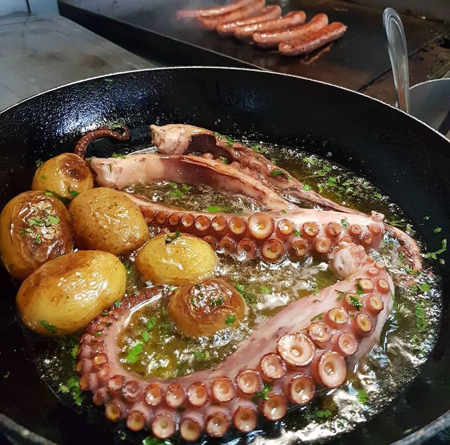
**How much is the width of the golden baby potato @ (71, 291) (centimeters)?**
The golden baby potato @ (71, 291): about 4.3 cm.

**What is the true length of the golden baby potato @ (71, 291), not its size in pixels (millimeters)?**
Best guess, 68 mm.

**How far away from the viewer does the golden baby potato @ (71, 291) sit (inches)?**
16.0 in or so.

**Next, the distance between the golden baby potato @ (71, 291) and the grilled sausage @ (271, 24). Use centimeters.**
They're about 56.6 cm apart.

